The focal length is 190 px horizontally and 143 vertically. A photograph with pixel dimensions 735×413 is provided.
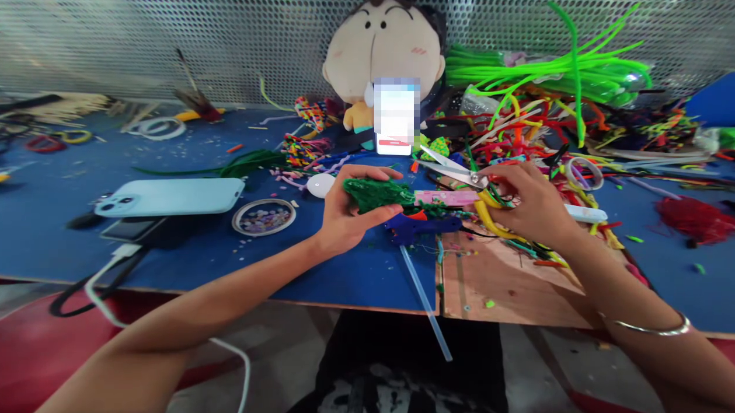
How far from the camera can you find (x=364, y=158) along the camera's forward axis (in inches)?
15.77

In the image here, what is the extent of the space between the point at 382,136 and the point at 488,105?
0.224 meters

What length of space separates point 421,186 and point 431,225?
12.1 cm

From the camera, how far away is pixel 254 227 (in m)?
0.322

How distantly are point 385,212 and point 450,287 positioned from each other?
6.57 inches

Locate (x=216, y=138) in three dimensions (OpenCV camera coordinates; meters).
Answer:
(-0.365, -0.221, 0.534)

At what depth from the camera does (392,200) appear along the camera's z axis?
6.29 inches

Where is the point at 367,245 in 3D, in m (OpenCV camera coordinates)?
(0.002, 0.073, 0.268)

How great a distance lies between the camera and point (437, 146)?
0.349 metres

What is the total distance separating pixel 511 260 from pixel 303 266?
0.270 metres

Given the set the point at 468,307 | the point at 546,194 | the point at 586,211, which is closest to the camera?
the point at 546,194

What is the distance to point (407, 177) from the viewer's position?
356mm

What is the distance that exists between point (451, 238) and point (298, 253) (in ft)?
0.671

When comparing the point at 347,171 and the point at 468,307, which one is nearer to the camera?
the point at 347,171

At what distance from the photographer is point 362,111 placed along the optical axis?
403 millimetres

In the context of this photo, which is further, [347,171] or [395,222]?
[395,222]

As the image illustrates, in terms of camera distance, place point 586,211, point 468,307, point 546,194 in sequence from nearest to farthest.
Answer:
point 546,194 < point 468,307 < point 586,211

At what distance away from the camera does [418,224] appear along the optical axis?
256mm

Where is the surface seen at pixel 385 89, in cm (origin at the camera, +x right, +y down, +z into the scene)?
(3.1, -26.1, 31.9)

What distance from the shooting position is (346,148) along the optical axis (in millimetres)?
447

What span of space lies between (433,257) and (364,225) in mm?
141

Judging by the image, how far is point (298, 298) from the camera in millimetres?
242
